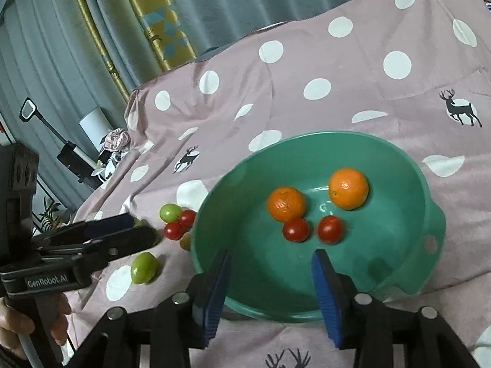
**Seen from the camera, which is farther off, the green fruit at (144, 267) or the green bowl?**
the green fruit

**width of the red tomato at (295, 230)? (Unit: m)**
0.028 meters

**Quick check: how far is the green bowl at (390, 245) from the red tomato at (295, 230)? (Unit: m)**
0.100 meters

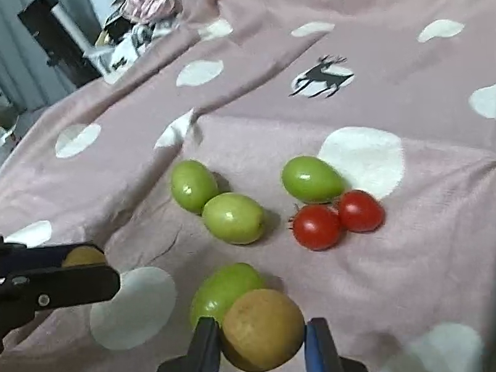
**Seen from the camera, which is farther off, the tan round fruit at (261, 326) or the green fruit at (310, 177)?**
the green fruit

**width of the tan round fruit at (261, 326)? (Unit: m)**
0.025 meters

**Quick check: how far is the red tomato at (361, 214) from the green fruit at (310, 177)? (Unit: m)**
0.046 meters

